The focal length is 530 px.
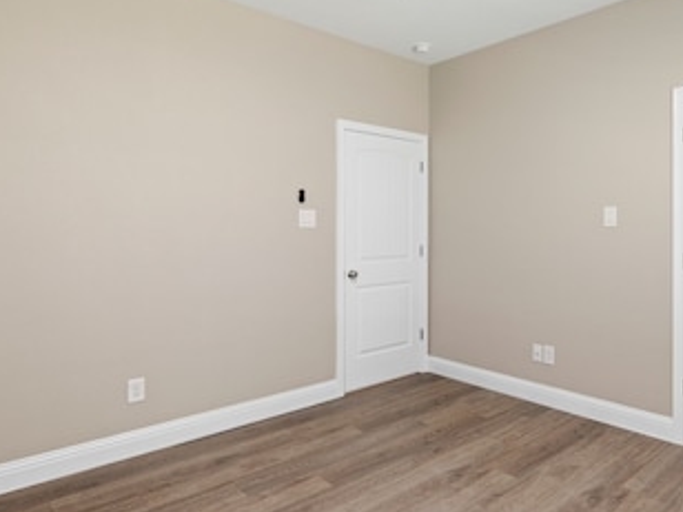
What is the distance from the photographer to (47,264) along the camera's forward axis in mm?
3012

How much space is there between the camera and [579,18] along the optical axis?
325 centimetres

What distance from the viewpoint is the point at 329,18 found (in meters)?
3.60

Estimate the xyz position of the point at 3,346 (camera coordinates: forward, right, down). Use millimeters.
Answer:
(2934, -1567, 411)

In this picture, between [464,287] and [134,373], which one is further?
[464,287]

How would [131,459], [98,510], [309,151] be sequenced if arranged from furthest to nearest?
[309,151] > [131,459] > [98,510]

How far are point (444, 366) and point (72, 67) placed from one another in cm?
333

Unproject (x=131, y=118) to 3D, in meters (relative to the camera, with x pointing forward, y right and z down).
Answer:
(3.18, -1.13, -0.80)

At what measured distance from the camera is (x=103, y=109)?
3100mm

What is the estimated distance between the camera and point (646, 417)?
3.06 m

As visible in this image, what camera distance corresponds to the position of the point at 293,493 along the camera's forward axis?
277cm

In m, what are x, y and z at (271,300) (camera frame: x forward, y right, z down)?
(3.78, -0.42, 0.28)

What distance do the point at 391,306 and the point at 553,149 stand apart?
181 cm

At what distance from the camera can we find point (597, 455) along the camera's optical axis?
9.43 ft

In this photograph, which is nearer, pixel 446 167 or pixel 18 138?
pixel 18 138

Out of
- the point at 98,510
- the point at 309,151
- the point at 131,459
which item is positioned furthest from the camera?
the point at 309,151

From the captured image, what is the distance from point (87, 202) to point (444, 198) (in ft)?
8.53

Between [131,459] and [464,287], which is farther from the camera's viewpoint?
[464,287]

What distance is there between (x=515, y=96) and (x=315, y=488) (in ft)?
9.54

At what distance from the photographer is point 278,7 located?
3.49 m

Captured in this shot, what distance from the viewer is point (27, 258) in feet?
9.70

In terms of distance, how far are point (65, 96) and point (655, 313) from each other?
353cm

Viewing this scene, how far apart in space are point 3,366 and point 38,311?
284 millimetres
